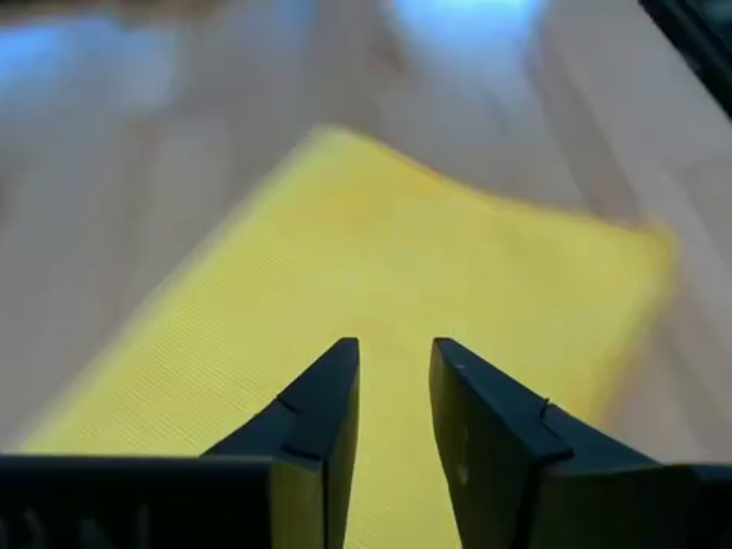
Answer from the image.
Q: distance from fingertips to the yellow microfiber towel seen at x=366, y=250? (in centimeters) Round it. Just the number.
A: 15
